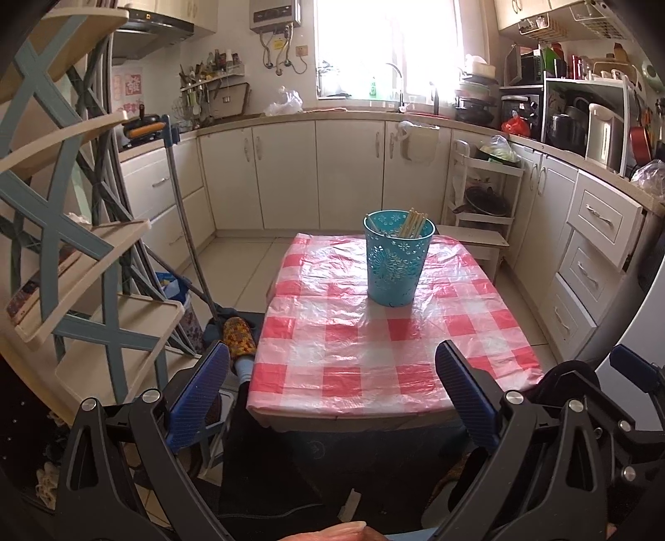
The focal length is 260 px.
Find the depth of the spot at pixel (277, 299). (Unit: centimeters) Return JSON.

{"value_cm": 51.4}

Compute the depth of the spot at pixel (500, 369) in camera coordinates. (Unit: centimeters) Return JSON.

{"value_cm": 33.9}

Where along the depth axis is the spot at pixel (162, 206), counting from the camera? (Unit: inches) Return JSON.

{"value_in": 43.1}

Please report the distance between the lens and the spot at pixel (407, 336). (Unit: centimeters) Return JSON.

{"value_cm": 43.1}

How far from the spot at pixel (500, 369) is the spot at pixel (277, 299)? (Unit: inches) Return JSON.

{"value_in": 17.5}

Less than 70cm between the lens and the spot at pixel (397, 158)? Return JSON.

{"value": false}

